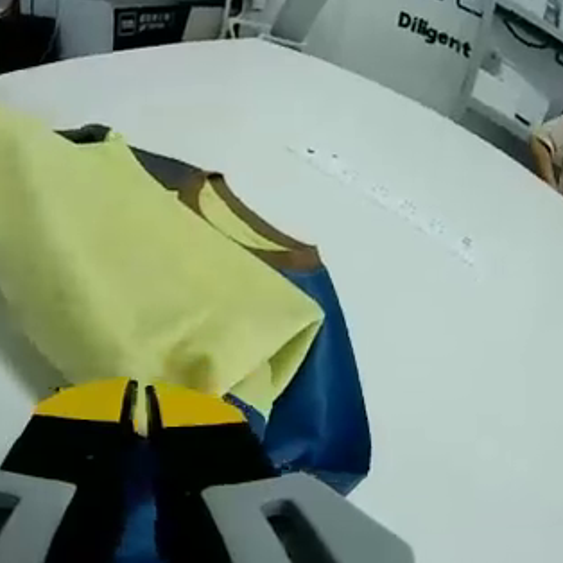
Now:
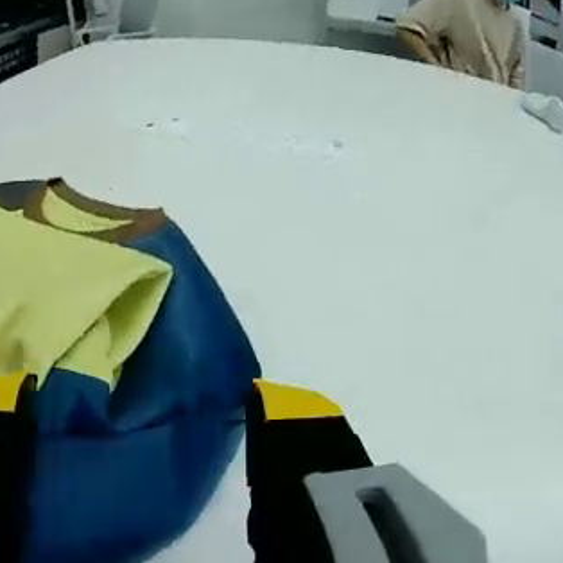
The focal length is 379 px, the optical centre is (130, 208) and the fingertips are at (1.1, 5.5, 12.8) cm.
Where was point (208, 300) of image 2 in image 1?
[343, 355]
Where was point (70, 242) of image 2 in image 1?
[234, 253]
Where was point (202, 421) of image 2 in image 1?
[320, 471]
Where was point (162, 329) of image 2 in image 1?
[302, 375]
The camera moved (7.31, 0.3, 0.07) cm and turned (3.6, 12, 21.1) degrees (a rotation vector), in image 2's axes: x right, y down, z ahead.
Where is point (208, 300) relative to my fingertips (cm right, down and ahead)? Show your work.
Same point in image 1: (343, 355)
Lens distortion: too large to triangulate
Depth by eye ≈ 21.8 cm
Right of the camera ≈ 4.7 cm
Down from the camera ≈ 5.5 cm
Offset = (right, down, depth) - fingertips = (4.7, 5.5, 21.8) - (1.1, 5.5, 12.8) = (3.6, 0.0, 9.0) cm
If I closed now, would that point be between the fingertips? no
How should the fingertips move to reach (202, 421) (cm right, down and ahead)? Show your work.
Same point in image 1: (320, 471)
Lens distortion: too large to triangulate
Depth by eye ≈ 14.7 cm
Right of the camera ≈ 3.2 cm
Down from the camera ≈ 9.5 cm
Offset = (right, down, depth) - fingertips = (3.2, 9.5, 14.7) - (1.1, 5.5, 12.8) = (2.1, 4.0, 1.9) cm
If I closed now, would that point be between the fingertips? no
